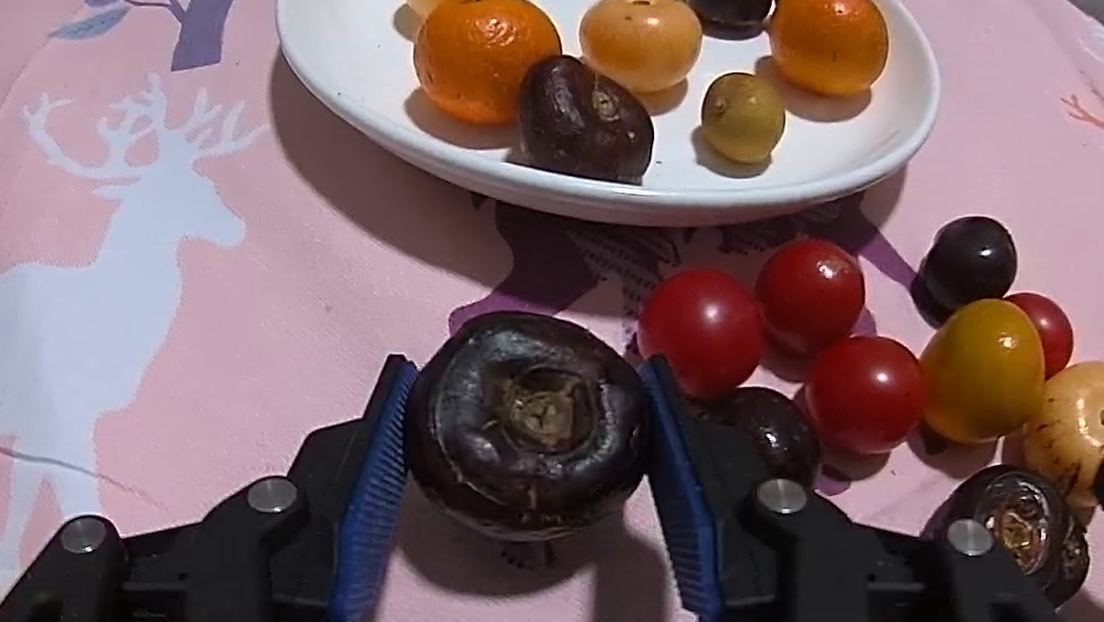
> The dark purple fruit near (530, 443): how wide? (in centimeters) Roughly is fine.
Approx. 4 cm
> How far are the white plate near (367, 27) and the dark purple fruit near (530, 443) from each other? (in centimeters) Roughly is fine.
Approx. 19 cm
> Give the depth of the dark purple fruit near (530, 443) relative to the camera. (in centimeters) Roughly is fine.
Approx. 10 cm
